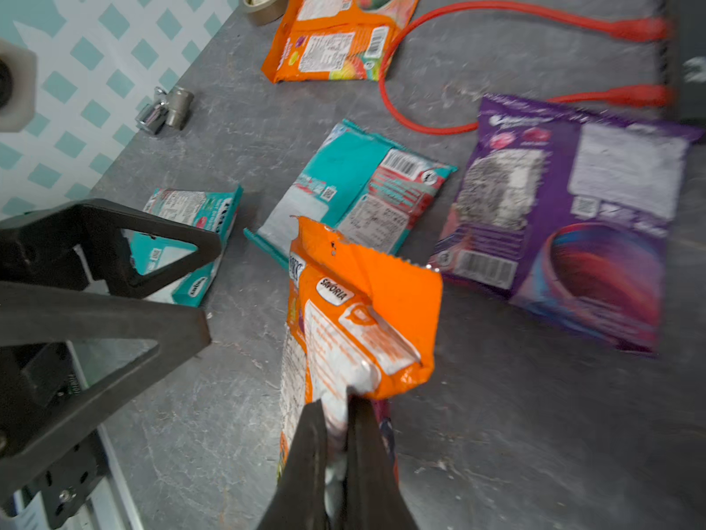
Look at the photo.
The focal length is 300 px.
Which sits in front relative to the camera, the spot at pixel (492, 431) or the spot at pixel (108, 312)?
the spot at pixel (108, 312)
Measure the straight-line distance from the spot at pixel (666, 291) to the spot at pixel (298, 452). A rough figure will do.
about 0.25m
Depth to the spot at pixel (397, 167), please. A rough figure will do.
about 0.26m
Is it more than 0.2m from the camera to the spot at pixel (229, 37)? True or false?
true
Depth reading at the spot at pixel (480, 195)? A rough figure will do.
about 0.23m
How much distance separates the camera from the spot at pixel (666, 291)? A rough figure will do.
about 0.20m
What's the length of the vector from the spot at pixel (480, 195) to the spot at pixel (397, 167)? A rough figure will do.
about 0.07m
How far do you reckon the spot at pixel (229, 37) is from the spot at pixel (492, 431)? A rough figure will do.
about 0.58m
